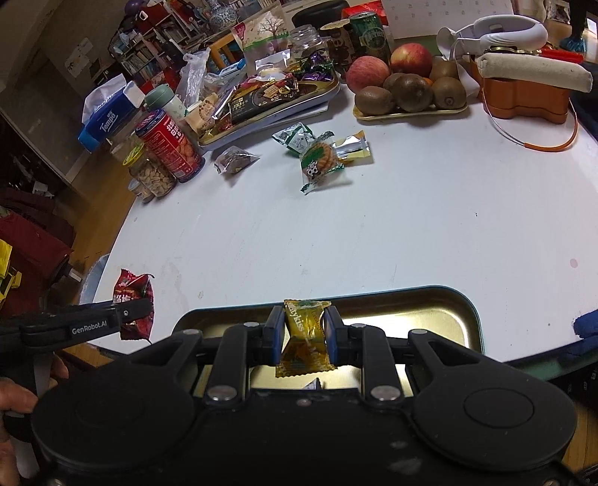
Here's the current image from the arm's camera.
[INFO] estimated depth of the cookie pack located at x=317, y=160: 36 cm
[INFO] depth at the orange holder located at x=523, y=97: 27 cm
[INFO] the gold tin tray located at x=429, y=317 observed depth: 22 cm
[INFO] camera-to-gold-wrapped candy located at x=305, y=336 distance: 13 cm
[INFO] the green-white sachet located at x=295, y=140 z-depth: 42 cm
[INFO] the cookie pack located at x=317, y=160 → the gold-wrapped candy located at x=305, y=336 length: 28 cm
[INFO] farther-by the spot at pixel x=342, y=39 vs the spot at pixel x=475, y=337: 25 cm
